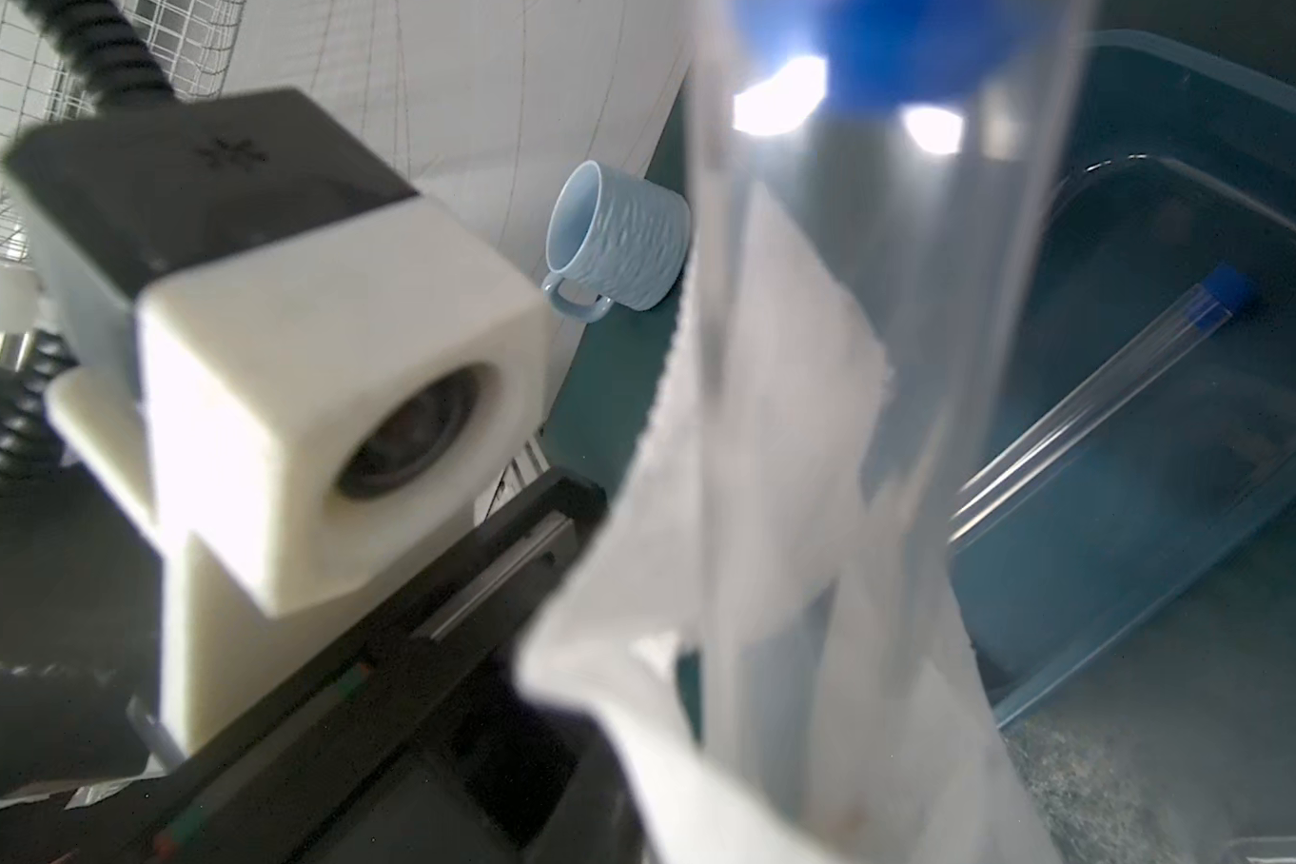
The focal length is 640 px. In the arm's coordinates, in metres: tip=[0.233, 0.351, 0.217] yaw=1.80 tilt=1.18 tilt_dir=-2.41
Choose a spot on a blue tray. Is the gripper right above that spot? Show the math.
Blue tray: pixel (1213, 168)
Spot straight below the gripper: (1187, 711)
Gap right in the picture ≈ 0.061 m
Gap up in the picture ≈ 0.171 m
Picture right, in the arm's axes = (cos(yaw), sin(yaw)) = (cos(1.80), sin(1.80)) = (-0.227, 0.974)
Picture up, in the arm's axes = (-sin(yaw), cos(yaw)) = (-0.974, -0.227)
Move = gap right * picture right + gap up * picture up = 0.061 * (-0.227, 0.974) + 0.171 * (-0.974, -0.227) = (-0.180, 0.021) m
Target = tip + move = (0.233, 0.351) + (-0.180, 0.021) = (0.053, 0.372) m
Distance to move = sqrt((-0.180)^2 + 0.021^2) = 0.181 m
Lined up (within 0.02 m)? 0.181 >= 0.02, so no
